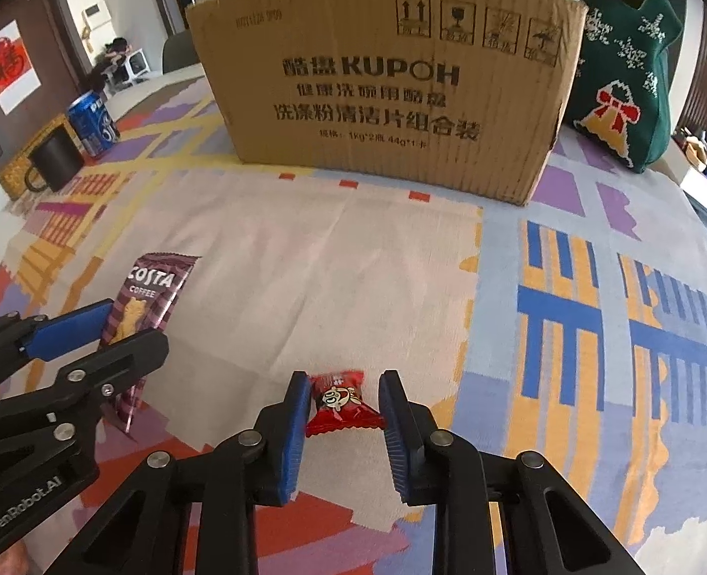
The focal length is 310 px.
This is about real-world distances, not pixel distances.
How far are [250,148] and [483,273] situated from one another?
7.62 inches

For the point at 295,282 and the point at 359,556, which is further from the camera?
the point at 295,282

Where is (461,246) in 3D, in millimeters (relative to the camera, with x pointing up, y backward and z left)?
(24, -174, -64)

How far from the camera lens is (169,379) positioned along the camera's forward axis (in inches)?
5.63

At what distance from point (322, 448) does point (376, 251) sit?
0.109 meters

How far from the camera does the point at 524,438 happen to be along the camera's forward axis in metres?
0.114

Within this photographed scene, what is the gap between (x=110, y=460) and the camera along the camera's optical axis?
11.5 cm

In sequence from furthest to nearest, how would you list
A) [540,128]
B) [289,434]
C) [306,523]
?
[540,128] → [306,523] → [289,434]

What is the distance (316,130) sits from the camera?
0.189 m

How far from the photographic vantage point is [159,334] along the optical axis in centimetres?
10.9

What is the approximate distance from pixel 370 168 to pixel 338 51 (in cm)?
8.9

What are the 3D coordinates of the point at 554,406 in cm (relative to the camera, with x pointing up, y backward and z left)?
(-5.7, -12.0, -9.9)

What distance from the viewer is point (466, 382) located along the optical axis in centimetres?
13.3

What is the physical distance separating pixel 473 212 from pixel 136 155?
1.292 feet

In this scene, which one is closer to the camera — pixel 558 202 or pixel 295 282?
pixel 295 282

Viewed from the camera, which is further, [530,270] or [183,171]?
[183,171]

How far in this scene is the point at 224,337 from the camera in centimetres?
15.4

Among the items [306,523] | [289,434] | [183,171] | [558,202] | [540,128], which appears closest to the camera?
[289,434]

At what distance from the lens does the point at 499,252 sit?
0.170 m

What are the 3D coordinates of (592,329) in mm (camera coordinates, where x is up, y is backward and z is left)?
(-23, -137, -138)

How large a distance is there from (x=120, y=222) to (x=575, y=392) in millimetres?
366

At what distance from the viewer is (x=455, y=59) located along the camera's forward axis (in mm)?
119

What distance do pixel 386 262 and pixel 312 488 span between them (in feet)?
0.400
